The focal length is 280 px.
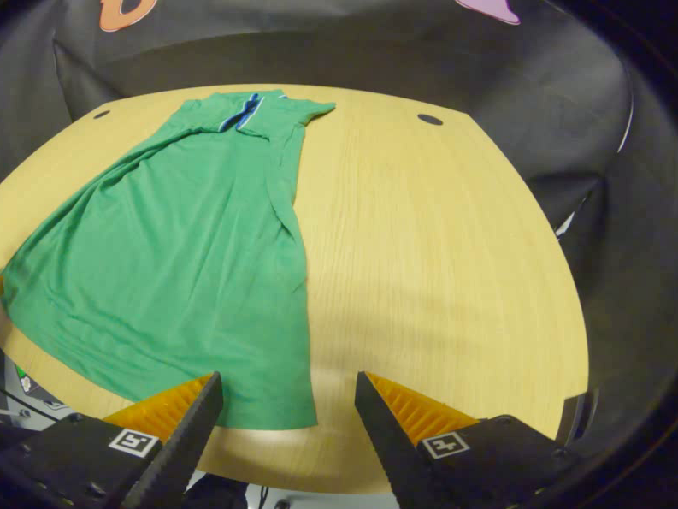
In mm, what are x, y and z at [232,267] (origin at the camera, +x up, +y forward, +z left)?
(-12, 208, 86)

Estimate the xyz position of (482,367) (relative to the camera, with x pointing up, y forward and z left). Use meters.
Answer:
(-0.099, 0.180, -0.119)

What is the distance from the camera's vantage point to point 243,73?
1.694 ft

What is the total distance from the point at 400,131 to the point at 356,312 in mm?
365

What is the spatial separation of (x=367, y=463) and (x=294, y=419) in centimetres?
6.2

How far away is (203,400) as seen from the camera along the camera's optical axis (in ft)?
0.331

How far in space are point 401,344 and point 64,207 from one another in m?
0.414

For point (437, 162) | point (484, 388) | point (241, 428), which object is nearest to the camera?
point (241, 428)

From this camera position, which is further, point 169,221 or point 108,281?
point 169,221

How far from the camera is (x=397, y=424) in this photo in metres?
0.091

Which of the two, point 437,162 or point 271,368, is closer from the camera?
point 271,368

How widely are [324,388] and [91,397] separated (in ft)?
0.603

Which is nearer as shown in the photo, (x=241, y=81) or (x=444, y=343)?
(x=444, y=343)

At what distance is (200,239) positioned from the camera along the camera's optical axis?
0.221 meters

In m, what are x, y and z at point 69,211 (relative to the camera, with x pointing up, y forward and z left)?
(0.063, 0.202, 0.314)

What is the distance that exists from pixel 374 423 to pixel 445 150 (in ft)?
1.397

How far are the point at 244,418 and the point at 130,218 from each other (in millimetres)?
244

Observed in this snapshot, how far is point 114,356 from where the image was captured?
142mm

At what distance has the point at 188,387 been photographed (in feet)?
0.364

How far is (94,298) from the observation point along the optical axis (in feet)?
0.538

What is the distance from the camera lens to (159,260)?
201 millimetres

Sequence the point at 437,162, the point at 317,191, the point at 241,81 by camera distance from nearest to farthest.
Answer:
1. the point at 317,191
2. the point at 437,162
3. the point at 241,81

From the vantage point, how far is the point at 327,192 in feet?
0.923
